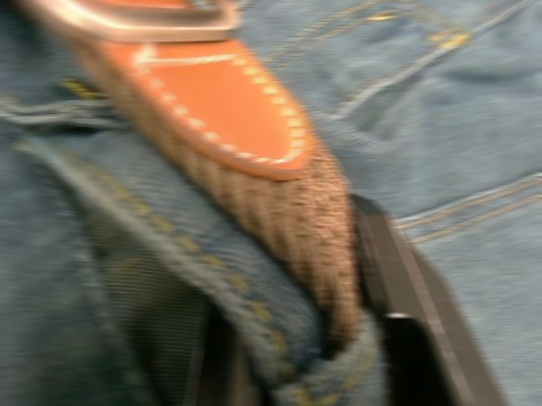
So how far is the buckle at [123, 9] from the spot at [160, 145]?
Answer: 2.6 centimeters
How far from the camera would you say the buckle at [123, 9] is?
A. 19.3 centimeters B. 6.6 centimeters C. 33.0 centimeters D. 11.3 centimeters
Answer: B
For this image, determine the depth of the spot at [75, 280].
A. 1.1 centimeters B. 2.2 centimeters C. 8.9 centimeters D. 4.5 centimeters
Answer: C
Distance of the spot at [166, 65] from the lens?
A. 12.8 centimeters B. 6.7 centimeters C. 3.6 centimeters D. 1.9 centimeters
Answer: B
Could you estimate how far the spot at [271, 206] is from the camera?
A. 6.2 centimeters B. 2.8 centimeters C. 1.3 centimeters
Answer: A
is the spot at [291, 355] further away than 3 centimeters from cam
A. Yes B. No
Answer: A
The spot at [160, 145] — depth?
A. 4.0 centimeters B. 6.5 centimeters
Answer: B
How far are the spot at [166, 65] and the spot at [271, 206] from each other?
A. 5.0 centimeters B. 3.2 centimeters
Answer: B
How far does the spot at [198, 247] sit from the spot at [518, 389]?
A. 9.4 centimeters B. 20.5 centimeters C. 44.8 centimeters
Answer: A
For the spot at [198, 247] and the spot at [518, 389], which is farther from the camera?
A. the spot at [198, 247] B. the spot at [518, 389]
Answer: B
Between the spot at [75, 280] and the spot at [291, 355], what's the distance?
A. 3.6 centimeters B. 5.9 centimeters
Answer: B
